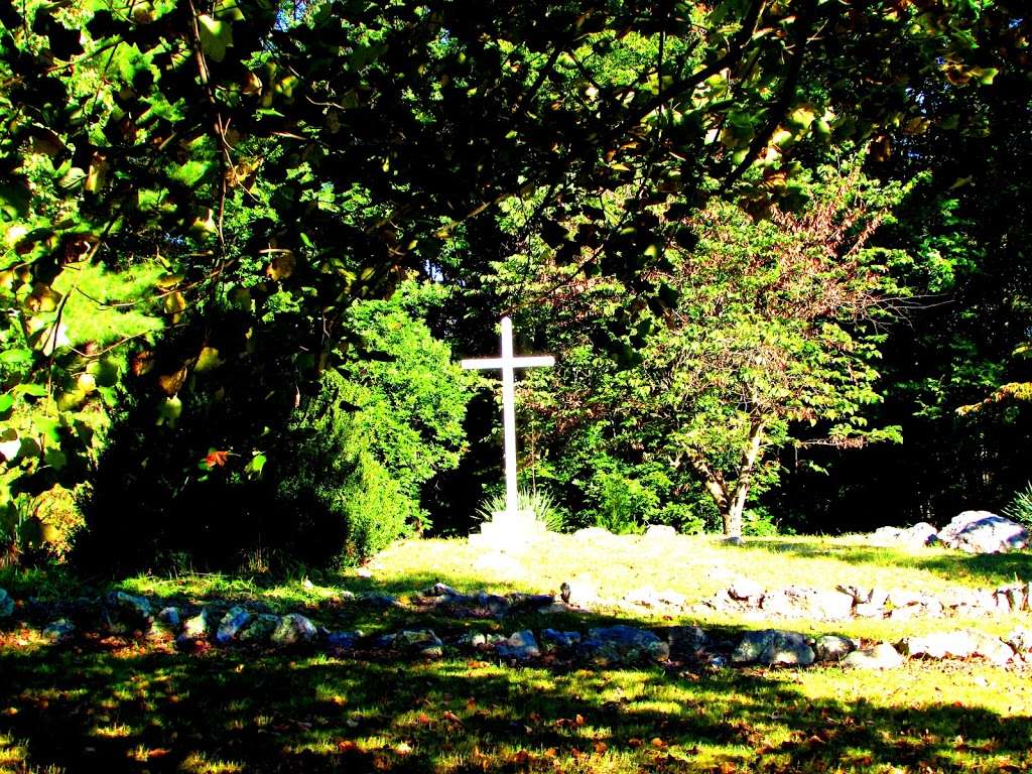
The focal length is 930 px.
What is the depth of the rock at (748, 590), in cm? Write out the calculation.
Endpoints: (729, 585), (763, 598)
Physical size ≈ 31.9 cm
Size in the image = √((763 − 729)² + (598 − 585)²) = 36 px
Distance from the camera = focal length × physical size ÷ size in the image = 930 × 31.9 ÷ 36 = 824.1 cm
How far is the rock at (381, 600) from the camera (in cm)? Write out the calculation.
Endpoints: (355, 599), (402, 605)
Physical size ≈ 37.6 cm
Size in the image = √((402 − 355)² + (605 − 599)²) = 47 px
Distance from the camera = focal length × physical size ÷ size in the image = 930 × 37.6 ÷ 47 = 744.0 cm
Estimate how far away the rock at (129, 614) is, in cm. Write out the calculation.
Endpoints: (102, 611), (152, 611)
Physical size ≈ 31.7 cm
Size in the image = 152 − 102 = 50 px
Distance from the camera = focal length × physical size ÷ size in the image = 930 × 31.7 ÷ 50 = 589.6 cm
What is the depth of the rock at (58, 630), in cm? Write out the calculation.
Endpoints: (42, 637), (73, 624)
Physical size ≈ 20.5 cm
Size in the image = √((73 − 42)² + (637 − 624)²) = 34 px
Distance from the camera = focal length × physical size ÷ size in the image = 930 × 20.5 ÷ 34 = 560.7 cm
